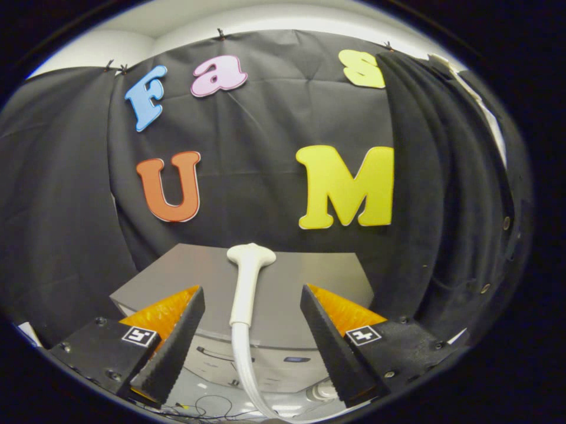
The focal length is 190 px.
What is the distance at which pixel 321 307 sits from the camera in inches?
4.31

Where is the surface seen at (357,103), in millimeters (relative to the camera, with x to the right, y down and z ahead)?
(274, -422, 508)

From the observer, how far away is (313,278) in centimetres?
36.6

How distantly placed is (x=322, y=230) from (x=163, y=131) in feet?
2.263

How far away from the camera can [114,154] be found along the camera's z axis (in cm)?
50.0

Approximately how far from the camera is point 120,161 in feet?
1.705

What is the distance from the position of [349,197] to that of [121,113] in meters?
0.975

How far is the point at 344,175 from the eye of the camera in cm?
56.6

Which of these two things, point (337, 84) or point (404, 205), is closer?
point (404, 205)

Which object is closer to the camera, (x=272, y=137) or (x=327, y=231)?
(x=272, y=137)

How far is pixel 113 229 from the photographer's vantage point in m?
0.562

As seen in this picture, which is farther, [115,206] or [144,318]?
[115,206]

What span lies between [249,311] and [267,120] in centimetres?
57.9

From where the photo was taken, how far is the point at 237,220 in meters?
0.633

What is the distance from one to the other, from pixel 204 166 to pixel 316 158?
360 mm

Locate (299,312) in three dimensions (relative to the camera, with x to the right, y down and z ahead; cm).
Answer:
(3.3, 18.7, 26.7)

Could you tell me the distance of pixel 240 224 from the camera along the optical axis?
63.7 cm

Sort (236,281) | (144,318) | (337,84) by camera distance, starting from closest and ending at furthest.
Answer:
(144,318) → (236,281) → (337,84)

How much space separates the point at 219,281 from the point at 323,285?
0.205 m

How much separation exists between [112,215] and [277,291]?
758 mm

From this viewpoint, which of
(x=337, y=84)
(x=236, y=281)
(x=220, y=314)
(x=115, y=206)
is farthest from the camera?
(x=115, y=206)

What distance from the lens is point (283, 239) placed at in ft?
2.135

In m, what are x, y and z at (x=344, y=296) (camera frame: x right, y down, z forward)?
(0.117, 0.173, 0.301)
